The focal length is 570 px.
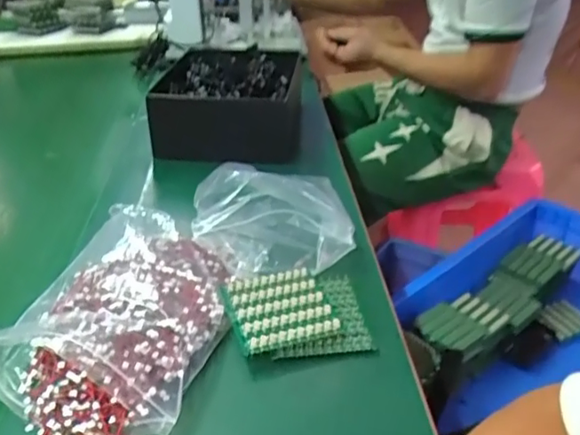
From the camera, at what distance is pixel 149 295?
433mm

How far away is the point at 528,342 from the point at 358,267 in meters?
0.598

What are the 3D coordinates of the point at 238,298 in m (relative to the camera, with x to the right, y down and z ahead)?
(-0.043, 0.068, 0.475)

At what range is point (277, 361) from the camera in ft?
1.417

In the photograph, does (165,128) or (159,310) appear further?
(165,128)

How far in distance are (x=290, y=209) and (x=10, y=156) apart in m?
1.374

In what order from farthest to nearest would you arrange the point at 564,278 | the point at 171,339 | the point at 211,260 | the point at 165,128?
1. the point at 564,278
2. the point at 165,128
3. the point at 211,260
4. the point at 171,339

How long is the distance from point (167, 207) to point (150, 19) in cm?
72.0

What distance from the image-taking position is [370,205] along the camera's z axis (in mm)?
1254

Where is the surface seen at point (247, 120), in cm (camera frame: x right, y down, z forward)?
(-6.0, -13.7, 79.7)

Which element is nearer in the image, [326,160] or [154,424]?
[154,424]

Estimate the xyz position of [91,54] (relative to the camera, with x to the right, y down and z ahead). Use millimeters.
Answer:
(-490, -401, 1383)

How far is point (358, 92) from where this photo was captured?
163.4 centimetres

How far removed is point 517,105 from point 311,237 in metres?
1.051

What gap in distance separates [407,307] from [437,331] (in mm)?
57

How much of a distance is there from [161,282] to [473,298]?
2.157 feet

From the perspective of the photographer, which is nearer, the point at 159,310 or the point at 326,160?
the point at 159,310

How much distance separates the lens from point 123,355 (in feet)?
1.305

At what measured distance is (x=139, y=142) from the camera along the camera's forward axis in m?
0.719

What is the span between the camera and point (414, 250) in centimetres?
129.4

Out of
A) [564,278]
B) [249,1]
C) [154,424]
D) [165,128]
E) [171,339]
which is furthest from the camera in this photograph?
[249,1]

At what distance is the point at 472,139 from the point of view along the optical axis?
47.81 inches

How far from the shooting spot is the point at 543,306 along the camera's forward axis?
1.012m
